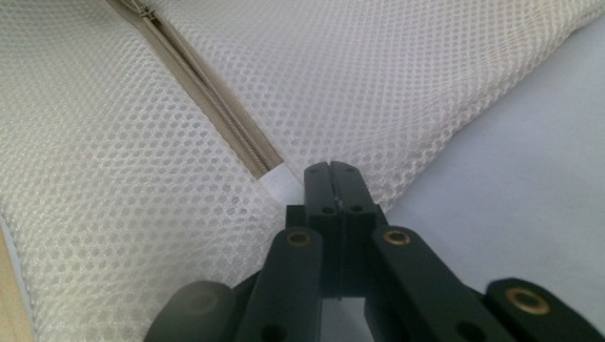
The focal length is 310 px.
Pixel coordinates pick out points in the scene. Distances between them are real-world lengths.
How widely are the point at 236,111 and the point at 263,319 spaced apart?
8.1 cm

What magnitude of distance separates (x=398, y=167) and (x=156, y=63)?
0.357 feet

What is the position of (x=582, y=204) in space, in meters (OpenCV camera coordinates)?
(0.106, 0.013, 0.116)

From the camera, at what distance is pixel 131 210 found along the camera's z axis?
0.093 meters

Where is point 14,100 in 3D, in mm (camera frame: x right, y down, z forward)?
(-126, -31, 135)

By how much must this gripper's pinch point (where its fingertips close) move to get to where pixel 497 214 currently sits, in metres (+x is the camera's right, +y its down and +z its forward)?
(0.065, 0.010, 0.003)

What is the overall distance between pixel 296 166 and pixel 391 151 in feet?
0.100

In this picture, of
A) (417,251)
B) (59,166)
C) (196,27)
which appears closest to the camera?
(417,251)

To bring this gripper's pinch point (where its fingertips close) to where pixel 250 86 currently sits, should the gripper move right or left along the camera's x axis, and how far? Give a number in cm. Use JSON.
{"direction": "left", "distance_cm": 2.8}

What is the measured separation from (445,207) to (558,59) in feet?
0.362

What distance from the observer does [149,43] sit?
14.7 cm

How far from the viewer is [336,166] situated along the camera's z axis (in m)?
0.092

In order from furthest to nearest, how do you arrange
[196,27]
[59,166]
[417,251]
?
[196,27] > [59,166] > [417,251]

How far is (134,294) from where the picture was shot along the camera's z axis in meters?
0.082

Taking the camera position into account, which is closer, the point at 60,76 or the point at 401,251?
the point at 401,251

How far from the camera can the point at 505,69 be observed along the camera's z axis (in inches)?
4.67

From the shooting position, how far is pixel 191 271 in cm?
8.6

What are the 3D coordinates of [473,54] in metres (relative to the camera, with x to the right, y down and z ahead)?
(0.073, -0.050, 0.132)

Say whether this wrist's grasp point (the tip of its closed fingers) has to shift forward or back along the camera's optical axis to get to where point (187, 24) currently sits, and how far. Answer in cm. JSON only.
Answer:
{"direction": "forward", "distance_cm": 4.2}

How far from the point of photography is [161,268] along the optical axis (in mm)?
86

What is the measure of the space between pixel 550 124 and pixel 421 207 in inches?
2.94

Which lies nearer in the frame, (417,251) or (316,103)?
(417,251)

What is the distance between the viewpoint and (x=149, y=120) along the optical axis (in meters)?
0.108

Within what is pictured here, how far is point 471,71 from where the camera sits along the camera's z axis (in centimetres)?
12.2

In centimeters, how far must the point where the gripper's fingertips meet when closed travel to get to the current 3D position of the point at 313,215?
4.3

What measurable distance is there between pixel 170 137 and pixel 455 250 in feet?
0.349

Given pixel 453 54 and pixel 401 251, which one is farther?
pixel 453 54
